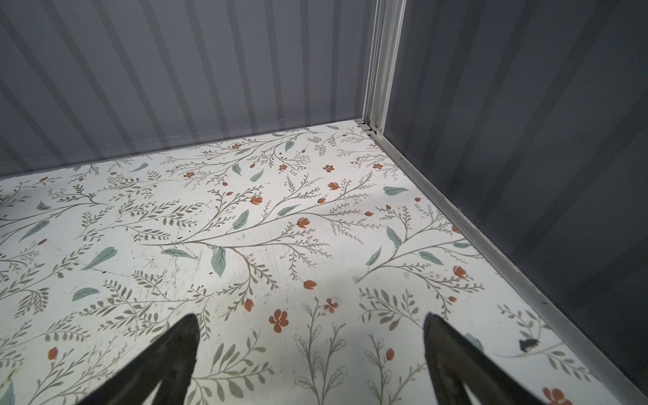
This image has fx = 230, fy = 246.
Input: Looking at this photo, what's the depth of point (x=147, y=263) in cm? Number only.
Output: 24.0
Input: How far back from the lens is point (x=236, y=52) in cm? Number only.
Output: 37.8
Input: Camera distance of point (x=178, y=185) in cm? Number only.
Output: 33.1
Input: Compared to point (x=318, y=239), how much farther from the lens is point (x=133, y=90) in cm? Number only.
Output: 11.8
